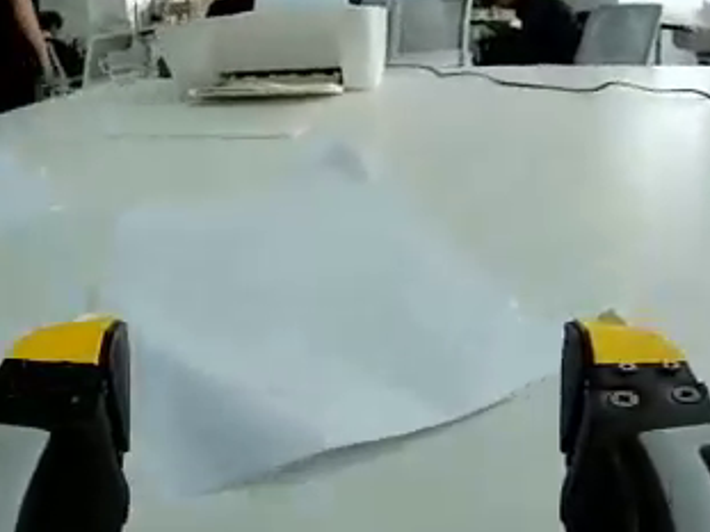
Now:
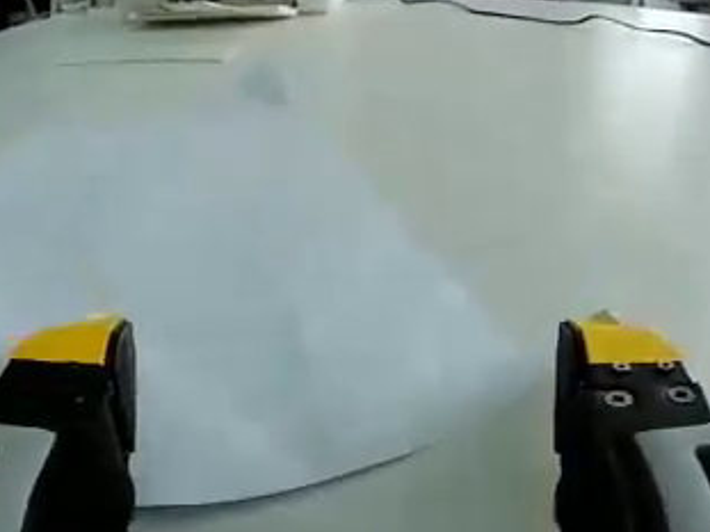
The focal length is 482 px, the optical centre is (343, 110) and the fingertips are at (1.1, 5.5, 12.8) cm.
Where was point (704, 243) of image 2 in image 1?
out of view
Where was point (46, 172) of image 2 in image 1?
[148, 236]
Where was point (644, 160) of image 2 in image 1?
[663, 218]
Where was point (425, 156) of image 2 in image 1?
[467, 217]
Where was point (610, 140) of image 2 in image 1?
[631, 200]
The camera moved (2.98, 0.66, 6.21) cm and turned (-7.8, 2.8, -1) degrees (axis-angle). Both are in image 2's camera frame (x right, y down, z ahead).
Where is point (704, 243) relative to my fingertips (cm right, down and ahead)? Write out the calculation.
Match in image 1: out of view, so can't triangulate
Depth by eye ≈ 15.2 cm
Right of the camera ≈ 14.9 cm
Down from the camera ≈ 5.5 cm
From the fingertips = (right, down, depth) - fingertips = (14.9, 5.5, 15.2) - (1.1, 5.5, 12.8) = (13.8, 0.0, 2.4) cm
Between the fingers? no
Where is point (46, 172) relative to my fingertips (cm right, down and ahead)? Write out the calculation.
Match in image 1: (148, 236)
Lens distortion: too large to triangulate
Depth by eye ≈ 24.1 cm
Right of the camera ≈ -17.3 cm
Down from the camera ≈ 3.6 cm
From the fingertips = (right, down, depth) - fingertips = (-17.3, 3.6, 24.1) - (1.1, 5.5, 12.8) = (-18.4, -1.9, 11.3) cm
Between the fingers? no
